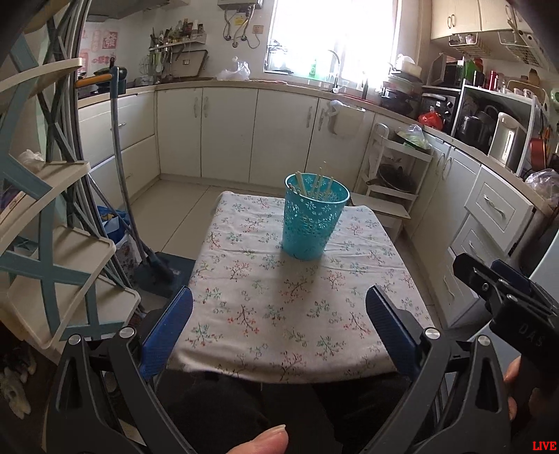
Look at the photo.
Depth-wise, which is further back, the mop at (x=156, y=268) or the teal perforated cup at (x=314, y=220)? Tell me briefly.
The mop, by depth.
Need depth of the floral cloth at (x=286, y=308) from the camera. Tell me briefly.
37.1 cm from the camera.
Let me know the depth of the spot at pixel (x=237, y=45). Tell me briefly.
133.0 cm.
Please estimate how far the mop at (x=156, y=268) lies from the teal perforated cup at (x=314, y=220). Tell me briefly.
I get 66.8 cm.
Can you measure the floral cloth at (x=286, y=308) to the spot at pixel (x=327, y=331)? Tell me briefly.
About 8.6 cm, straight-line.
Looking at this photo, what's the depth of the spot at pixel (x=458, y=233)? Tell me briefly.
Roughly 77.8 cm.
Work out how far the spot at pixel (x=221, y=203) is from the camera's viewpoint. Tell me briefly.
The spot at pixel (x=221, y=203) sits about 61.3 cm away.
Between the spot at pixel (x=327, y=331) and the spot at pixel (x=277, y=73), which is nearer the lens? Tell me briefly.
The spot at pixel (x=327, y=331) is closest.
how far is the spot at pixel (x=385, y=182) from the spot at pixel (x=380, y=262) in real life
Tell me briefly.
That's roughly 87.0 cm.
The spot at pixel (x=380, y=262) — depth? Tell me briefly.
Approximately 50.0 cm.
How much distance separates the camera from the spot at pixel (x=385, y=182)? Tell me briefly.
118.4 cm, roughly.
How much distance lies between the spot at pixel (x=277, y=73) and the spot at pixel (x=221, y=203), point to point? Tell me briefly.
Just about 151.6 cm.
